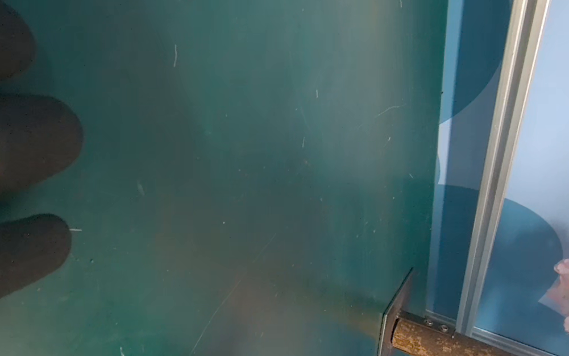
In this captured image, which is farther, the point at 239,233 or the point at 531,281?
the point at 531,281

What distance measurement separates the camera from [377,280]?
0.488 m

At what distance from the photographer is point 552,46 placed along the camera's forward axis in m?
0.511

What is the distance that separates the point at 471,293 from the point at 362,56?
0.570 m

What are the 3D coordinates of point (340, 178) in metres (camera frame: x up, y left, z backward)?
(-0.001, -0.041, -0.320)

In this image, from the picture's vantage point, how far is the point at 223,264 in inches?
8.06

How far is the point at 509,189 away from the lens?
0.646 metres

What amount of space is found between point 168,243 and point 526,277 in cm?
73.3

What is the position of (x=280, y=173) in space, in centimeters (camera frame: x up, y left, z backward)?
(0.2, 0.5, -23.7)

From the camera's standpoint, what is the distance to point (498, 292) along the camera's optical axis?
781mm

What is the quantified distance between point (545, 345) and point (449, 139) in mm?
476

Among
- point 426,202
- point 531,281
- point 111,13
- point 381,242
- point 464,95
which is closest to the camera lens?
point 111,13

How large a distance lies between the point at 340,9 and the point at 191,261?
0.581 feet

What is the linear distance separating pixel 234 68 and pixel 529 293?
0.755 m

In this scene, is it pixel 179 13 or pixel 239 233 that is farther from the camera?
pixel 239 233

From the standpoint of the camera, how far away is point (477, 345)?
58.8 centimetres

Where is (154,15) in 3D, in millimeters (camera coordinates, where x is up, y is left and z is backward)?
(56, 48, -135)

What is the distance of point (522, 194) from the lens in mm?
643

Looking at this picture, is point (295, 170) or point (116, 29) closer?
point (116, 29)

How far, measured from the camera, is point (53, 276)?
0.387 feet

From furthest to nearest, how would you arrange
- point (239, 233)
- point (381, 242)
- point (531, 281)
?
1. point (531, 281)
2. point (381, 242)
3. point (239, 233)

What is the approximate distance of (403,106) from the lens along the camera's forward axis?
420mm

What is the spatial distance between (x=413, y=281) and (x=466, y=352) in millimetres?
119
